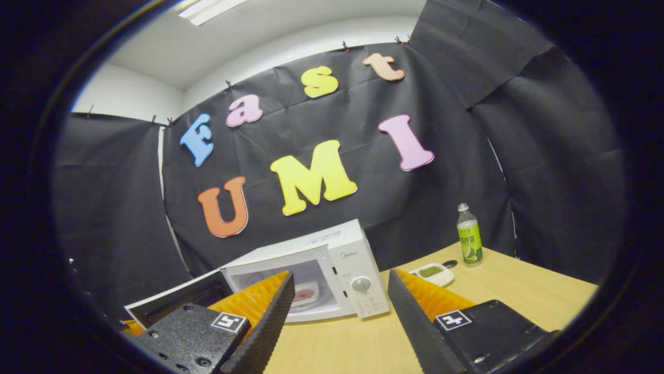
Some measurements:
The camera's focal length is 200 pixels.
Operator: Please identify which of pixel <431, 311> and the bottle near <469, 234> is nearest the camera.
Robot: pixel <431, 311>
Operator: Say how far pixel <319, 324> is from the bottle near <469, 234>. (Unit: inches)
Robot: 19.5 inches
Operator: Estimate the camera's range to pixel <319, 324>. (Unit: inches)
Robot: 15.5 inches
